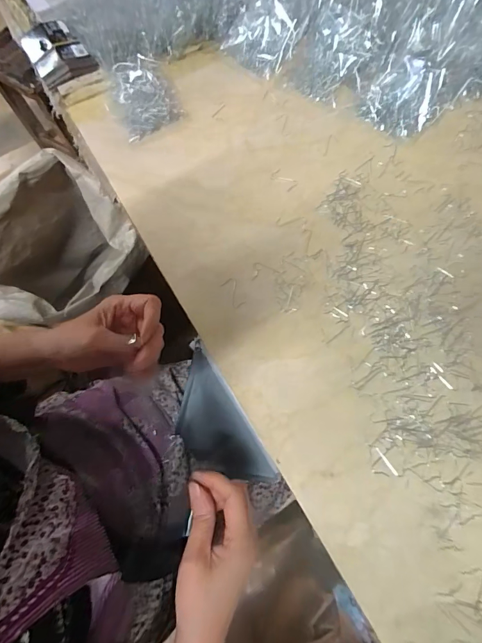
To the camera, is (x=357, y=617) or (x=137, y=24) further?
(x=357, y=617)

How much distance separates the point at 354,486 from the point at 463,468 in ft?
0.33

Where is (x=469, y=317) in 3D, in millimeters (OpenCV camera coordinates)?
(239, -7, 378)

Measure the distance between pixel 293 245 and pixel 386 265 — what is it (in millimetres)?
105

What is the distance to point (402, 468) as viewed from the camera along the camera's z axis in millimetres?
344

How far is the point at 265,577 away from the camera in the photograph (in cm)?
77.6

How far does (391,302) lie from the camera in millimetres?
383

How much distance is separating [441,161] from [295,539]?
0.81 m

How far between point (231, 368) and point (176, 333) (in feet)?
2.18

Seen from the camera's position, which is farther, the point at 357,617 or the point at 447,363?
the point at 357,617

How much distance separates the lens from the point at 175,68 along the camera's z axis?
0.48 metres

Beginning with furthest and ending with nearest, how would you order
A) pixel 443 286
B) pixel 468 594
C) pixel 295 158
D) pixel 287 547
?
1. pixel 287 547
2. pixel 295 158
3. pixel 443 286
4. pixel 468 594

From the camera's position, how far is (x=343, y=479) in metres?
0.35

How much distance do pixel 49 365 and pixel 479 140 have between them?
1.865 ft

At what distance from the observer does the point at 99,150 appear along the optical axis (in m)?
0.44

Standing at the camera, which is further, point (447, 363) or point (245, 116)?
point (245, 116)

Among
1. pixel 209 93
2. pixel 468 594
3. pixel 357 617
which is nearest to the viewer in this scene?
pixel 468 594

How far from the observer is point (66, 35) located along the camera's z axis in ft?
1.58

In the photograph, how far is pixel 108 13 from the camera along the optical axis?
0.46 metres

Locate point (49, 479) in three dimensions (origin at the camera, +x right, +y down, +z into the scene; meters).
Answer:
(-0.161, 0.130, 0.316)

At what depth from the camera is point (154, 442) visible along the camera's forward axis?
0.52 m

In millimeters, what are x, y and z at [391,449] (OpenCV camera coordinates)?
(141, 116, 348)

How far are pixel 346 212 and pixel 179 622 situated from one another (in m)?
0.42
